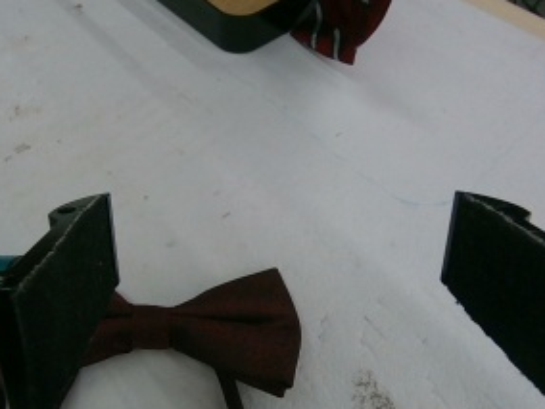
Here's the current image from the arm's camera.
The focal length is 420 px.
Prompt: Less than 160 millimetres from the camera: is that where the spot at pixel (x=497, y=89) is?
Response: no

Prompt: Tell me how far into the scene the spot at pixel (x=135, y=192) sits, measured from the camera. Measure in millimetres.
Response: around 220 millimetres

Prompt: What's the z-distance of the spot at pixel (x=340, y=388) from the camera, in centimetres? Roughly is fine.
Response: around 18 centimetres

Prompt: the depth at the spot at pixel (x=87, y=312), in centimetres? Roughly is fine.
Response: around 8 centimetres

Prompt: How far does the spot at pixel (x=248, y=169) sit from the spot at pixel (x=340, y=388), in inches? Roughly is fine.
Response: around 5 inches

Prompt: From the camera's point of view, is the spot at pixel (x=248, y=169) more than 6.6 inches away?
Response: yes

